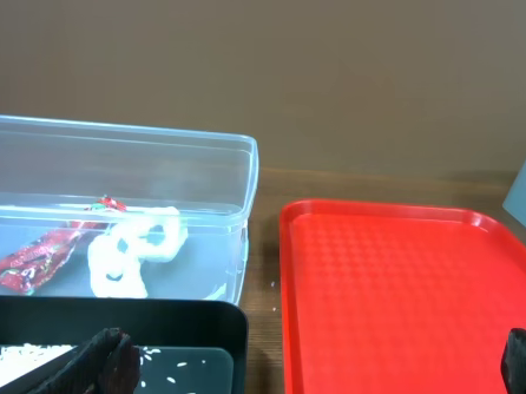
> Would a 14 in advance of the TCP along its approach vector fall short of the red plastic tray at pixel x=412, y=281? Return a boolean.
False
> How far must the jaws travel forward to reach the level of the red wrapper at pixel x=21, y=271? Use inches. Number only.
7.6
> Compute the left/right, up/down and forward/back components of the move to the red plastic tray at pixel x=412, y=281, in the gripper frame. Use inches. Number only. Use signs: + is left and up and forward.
[-3.8, -6.6, 10.2]
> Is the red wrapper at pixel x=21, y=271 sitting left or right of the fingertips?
left
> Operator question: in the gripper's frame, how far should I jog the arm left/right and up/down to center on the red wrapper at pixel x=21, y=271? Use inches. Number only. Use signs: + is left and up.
[9.9, -4.4]
